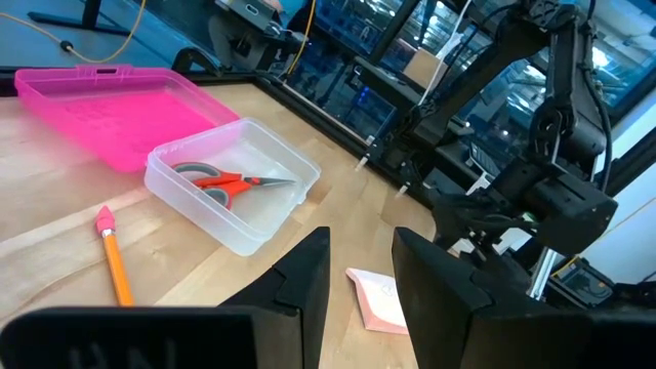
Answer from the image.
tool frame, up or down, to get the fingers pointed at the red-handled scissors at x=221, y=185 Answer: Down
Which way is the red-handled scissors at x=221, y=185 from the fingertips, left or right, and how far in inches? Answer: 5.2 inches to the left
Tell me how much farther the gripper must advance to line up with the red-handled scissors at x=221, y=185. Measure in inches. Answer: 9.9 inches
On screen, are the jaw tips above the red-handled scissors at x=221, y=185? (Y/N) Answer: N
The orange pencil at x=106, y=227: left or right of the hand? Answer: Left
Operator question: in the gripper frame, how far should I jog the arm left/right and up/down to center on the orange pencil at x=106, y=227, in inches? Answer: 7.4 inches to the left / 2.5 inches down
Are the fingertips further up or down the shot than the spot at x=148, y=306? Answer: Up
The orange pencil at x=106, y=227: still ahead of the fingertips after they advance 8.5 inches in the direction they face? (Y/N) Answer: N
